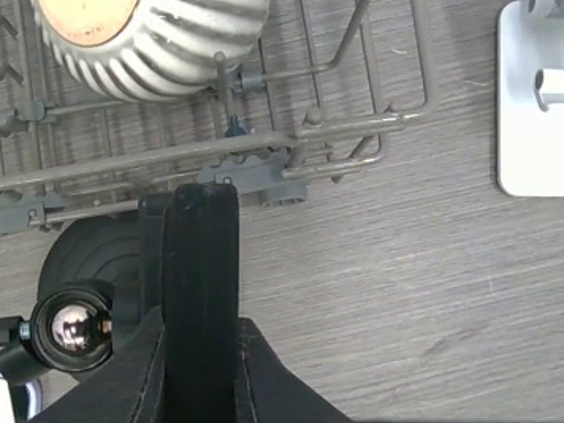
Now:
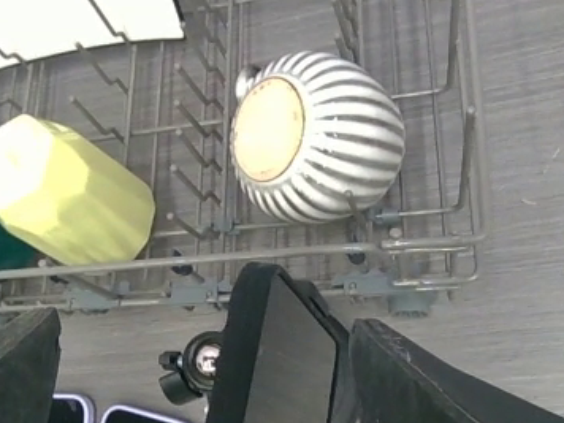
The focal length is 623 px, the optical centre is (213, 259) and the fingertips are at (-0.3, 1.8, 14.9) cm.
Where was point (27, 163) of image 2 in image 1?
out of view
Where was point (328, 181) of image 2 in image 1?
[184, 39]
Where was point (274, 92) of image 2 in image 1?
out of view
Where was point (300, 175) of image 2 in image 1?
[145, 32]
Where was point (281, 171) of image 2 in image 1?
[117, 29]
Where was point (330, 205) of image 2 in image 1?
[188, 74]
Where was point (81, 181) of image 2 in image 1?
out of view
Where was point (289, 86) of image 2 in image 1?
out of view
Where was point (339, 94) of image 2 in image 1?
out of view
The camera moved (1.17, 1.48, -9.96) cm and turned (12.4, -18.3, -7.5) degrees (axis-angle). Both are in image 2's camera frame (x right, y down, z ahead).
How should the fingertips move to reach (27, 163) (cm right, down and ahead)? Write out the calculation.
Same point in image 1: out of view, so can't triangulate
Estimated depth ≈ 36.7 cm
Right of the camera = (x - centre x) * depth / focal length = (27 - 213) * 36.7 / 623 = -11.0 cm
Down from the camera = (y - centre y) * depth / focal length = (163 - 259) * 36.7 / 623 = -5.7 cm
Offset = (right, down, depth) - fingertips = (-11.0, -5.7, 36.7) - (-0.3, 1.8, 14.9) = (-10.7, -7.5, 21.8) cm
Between the fingers? no
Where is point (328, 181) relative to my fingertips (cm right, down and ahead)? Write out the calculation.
Same point in image 1: (184, 39)
Lens distortion: small
Without the rotation = (184, 39) rotated by (-12.4, 18.3, 7.5) degrees = (404, 188)
Shift in x = 404 - 328 = 76 px
Pixels from centre = 404 - 213 = 191 px
Depth = (focal length * move right - pixels from centre * move ahead) / shift = (623 * 1.17 - 191 * (-9.96)) / 76 = (728.91 - (-1902.36)) / 76 = 2631.27 / 76 = 34.6 cm
Right of the camera = (x - centre x) * depth / focal length = (328 - 213) * 34.6 / 623 = 6.4 cm
Down from the camera = (y - centre y) * depth / focal length = (181 - 259) * 34.6 / 623 = -4.3 cm
Offset = (right, down, depth) - fingertips = (6.4, -4.3, 34.6) - (-0.3, 1.8, 14.9) = (6.7, -6.1, 19.7) cm
Between the fingers? no
